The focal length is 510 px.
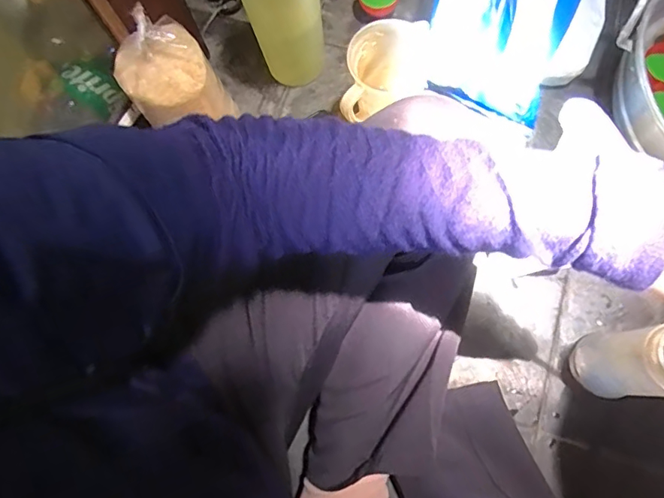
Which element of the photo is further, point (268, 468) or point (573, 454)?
point (573, 454)

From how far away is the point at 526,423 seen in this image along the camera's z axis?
0.545 m

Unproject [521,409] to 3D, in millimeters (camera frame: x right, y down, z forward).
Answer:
(204, 171, 548)

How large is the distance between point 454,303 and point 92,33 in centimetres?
47.0

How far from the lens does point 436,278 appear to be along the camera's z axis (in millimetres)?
448

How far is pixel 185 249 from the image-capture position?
26.3 cm

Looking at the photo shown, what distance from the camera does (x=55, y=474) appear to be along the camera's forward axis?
0.193 m

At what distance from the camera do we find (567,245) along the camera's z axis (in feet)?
0.761

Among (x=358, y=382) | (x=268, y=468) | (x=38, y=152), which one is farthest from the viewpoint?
(x=358, y=382)

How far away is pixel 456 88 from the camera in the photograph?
60.1cm

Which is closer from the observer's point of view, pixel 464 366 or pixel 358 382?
pixel 358 382

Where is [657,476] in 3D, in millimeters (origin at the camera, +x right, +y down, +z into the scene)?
(328, 228, 511)

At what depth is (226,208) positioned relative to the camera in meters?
0.267

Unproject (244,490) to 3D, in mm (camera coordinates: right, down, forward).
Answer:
(-47, 130, 292)

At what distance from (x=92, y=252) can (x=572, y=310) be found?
1.677ft

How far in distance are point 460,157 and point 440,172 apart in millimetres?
13

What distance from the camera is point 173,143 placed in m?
0.260

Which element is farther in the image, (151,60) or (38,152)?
(151,60)

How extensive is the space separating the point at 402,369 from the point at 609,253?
0.832 ft

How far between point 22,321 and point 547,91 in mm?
592

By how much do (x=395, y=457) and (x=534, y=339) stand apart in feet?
0.723

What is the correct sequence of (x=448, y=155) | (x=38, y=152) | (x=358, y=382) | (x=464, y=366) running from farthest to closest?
(x=464, y=366)
(x=358, y=382)
(x=448, y=155)
(x=38, y=152)

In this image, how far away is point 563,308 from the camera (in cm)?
56.5
